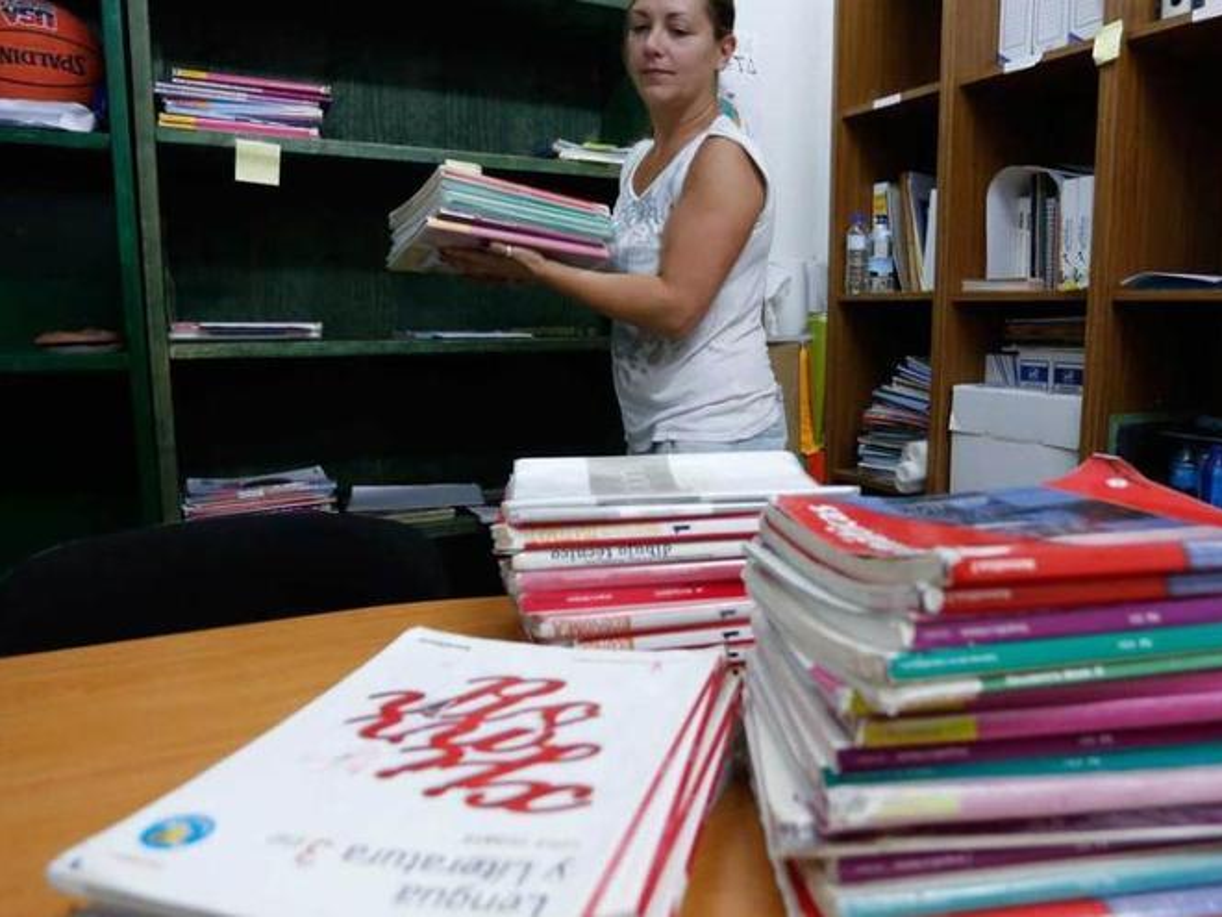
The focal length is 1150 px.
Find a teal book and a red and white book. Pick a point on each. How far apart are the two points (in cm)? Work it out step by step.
Teal book: at (1122, 645), depth ≈ 57.4 cm
Red and white book: at (658, 480), depth ≈ 101.9 cm
Gap across the image ≈ 27.9 cm
Depth gap = 101.9 − 57.4 = 44.5 cm
Straight-line distance = √(gap across the image² + depth gap²) = √(27.9² + 44.5²) = 52.5 cm
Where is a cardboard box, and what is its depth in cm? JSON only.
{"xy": [1011, 436], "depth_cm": 243.8}
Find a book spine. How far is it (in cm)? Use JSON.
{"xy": [1085, 793], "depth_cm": 57.1}
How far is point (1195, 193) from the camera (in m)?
2.311
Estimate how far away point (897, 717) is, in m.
0.557
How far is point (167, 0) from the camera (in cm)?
235.9
